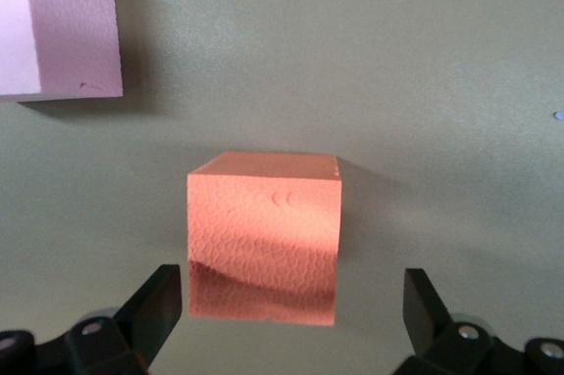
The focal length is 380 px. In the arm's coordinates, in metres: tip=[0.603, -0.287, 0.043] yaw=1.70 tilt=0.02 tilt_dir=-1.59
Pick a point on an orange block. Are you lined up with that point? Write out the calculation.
Orange block: pixel (265, 209)
Going straight down, the gripper lands at: (293, 287)
Gap right in the image ≈ -0.008 m
Gap up in the image ≈ 0.039 m
Image right, in the arm's axes = (cos(yaw), sin(yaw)) = (cos(1.70), sin(1.70)) = (-0.129, 0.992)
Image up, in the arm's axes = (-sin(yaw), cos(yaw)) = (-0.992, -0.129)
Move = gap right × image right + gap up × image up = -0.008 × (-0.129, 0.992) + 0.039 × (-0.992, -0.129) = (-0.038, -0.013) m
New position = tip + move = (0.603, -0.287) + (-0.038, -0.013) = (0.565, -0.300) m
Length of the move = √((-0.038)² + (-0.013)²) = 0.040 m
Lined up (within 0.02 m)? 0.040 ≥ 0.02, so no
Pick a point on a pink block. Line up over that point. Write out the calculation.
Pink block: pixel (60, 51)
Going straight down, the gripper lands at: (293, 287)
Gap right in the image ≈ -0.095 m
Gap up in the image ≈ 0.103 m
Image right, in the arm's axes = (cos(yaw), sin(yaw)) = (cos(1.70), sin(1.70)) = (-0.129, 0.992)
Image up, in the arm's axes = (-sin(yaw), cos(yaw)) = (-0.992, -0.129)
Move = gap right × image right + gap up × image up = -0.095 × (-0.129, 0.992) + 0.103 × (-0.992, -0.129) = (-0.090, -0.108) m
New position = tip + move = (0.603, -0.287) + (-0.090, -0.108) = (0.513, -0.395) m
Length of the move = √((-0.090)² + (-0.108)²) = 0.141 m
Lined up to begin with (within 0.02 m)? 0.141 ≥ 0.02, so no
